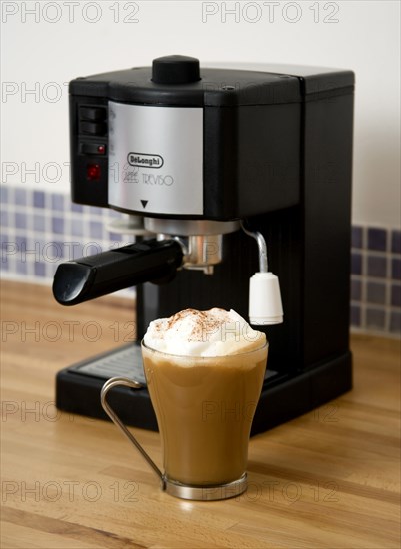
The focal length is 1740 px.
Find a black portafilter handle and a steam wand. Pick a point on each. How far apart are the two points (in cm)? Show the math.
Black portafilter handle: pixel (116, 271), depth: about 129.4 cm
Steam wand: pixel (263, 288), depth: about 132.1 cm
Gap across the image: about 11.1 cm
Depth gap = 132.1 - 129.4 = 2.7 cm
Straight-line distance = sqrt(gap across the image^2 + depth gap^2) = sqrt(11.1^2 + 2.7^2) = 11.4 cm
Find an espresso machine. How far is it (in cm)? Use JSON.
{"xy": [212, 214], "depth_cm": 130.7}
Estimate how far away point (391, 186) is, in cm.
159.7
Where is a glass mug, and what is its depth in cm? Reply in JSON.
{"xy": [199, 418], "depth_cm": 122.2}
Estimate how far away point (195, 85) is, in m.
1.311
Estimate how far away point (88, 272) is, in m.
1.272
